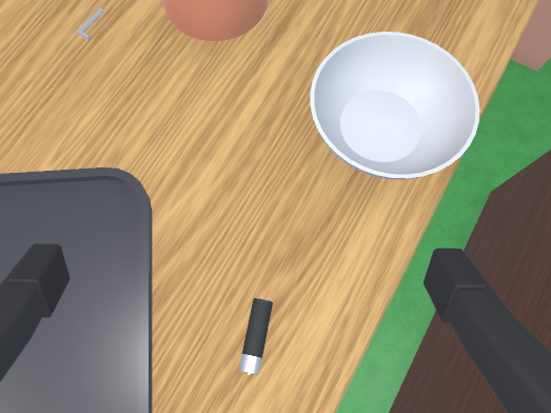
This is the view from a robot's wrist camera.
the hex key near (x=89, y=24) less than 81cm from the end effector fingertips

Yes.

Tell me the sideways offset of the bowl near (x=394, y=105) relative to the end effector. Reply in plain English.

12.0cm to the right to line up with the bowl near (x=394, y=105).

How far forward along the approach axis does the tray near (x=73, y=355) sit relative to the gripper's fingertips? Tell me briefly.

10.0cm from the fingertips.

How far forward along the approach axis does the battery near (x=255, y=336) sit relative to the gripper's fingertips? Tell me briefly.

About 10.3cm.

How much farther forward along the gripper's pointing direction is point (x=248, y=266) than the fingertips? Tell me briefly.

About 15.3cm, forward only.

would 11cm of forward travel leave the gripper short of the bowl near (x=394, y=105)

Yes.

